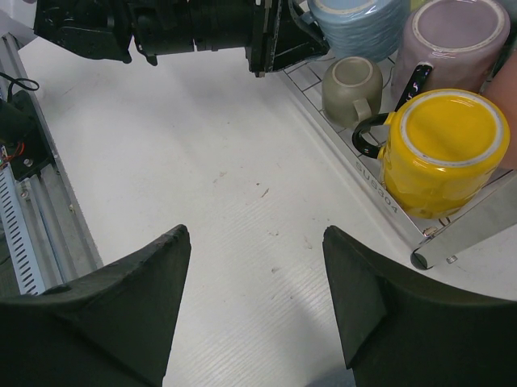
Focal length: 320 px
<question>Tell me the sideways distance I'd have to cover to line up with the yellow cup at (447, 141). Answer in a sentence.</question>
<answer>To be in line with the yellow cup at (447, 141), the fingertips should slide 14.3 centimeters to the right.</answer>
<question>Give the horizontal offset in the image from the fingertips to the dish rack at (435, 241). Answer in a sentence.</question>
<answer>Compared with the fingertips, the dish rack sits off to the side by 15.2 centimeters to the right.</answer>
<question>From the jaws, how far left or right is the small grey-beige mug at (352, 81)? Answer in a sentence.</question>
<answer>Compared with the fingertips, the small grey-beige mug at (352, 81) sits off to the side by 9.5 centimeters to the right.</answer>
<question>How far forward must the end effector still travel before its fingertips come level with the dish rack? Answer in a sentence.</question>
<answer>The approach depth from the fingertips to the dish rack is about 6.0 centimeters.</answer>
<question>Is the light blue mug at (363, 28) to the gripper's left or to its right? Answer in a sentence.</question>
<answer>Compared with the jaws, the light blue mug at (363, 28) is off to the right.</answer>
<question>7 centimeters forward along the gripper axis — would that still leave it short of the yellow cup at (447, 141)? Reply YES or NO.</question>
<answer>YES</answer>
